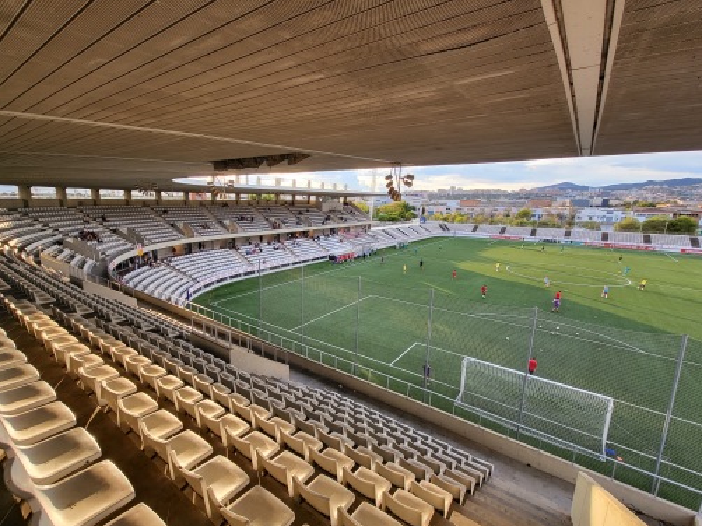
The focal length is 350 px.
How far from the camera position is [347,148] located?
9896 millimetres

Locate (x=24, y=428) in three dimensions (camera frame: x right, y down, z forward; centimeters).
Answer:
(-309, 157, 308)

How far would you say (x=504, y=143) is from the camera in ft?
29.4

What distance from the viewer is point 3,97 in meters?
4.93

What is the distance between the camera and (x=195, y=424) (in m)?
4.98

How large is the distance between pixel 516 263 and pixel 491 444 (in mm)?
34097

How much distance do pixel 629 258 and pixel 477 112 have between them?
4948 cm

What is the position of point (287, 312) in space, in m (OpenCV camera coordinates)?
(-3.76, 2.89, 19.94)

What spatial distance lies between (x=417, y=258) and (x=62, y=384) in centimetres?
3824

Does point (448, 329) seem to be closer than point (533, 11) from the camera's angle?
No

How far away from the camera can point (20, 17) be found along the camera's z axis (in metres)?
2.88

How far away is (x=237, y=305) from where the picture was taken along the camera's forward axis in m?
21.2

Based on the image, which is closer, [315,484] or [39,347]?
[315,484]

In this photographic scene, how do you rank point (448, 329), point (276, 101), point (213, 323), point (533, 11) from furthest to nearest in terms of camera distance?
point (448, 329), point (213, 323), point (276, 101), point (533, 11)

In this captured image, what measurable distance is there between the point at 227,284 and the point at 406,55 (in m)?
25.4

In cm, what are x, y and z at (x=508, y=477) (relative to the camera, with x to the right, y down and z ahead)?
(316, 437, 724)

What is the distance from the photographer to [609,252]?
48.9m

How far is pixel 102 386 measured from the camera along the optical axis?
4356 millimetres

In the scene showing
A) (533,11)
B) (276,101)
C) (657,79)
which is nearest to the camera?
(533,11)

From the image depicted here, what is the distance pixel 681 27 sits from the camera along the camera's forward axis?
313cm

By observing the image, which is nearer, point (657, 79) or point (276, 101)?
point (657, 79)

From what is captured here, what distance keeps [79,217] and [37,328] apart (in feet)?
80.3

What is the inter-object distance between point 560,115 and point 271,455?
6993 mm
